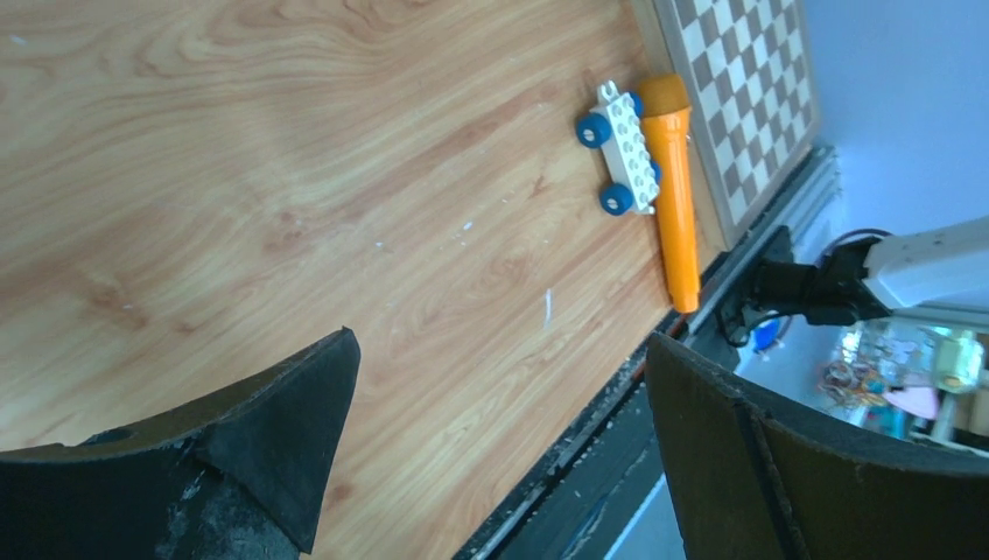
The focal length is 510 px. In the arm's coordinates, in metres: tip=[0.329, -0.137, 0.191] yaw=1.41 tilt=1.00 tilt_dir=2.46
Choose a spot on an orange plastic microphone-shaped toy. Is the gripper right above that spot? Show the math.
Orange plastic microphone-shaped toy: at (660, 90)
Spot straight below the gripper: (307, 293)
Offset right in the image ≈ 0.286 m
Offset up in the image ≈ 0.164 m
Image right, in the arm's axes = (cos(yaw), sin(yaw)) = (cos(1.41), sin(1.41)) = (0.160, 0.987)
Image up, in the arm's axes = (-sin(yaw), cos(yaw)) = (-0.987, 0.160)
Move = offset right · image right + offset up · image up = 0.286 · (0.160, 0.987) + 0.164 · (-0.987, 0.160) = (-0.116, 0.309) m
Target = tip + move = (0.329, -0.137) + (-0.116, 0.309) = (0.213, 0.172) m
Distance to move = √((-0.116)² + 0.309²) = 0.330 m
Lined up (within 0.02 m)? 0.330 ≥ 0.02, so no
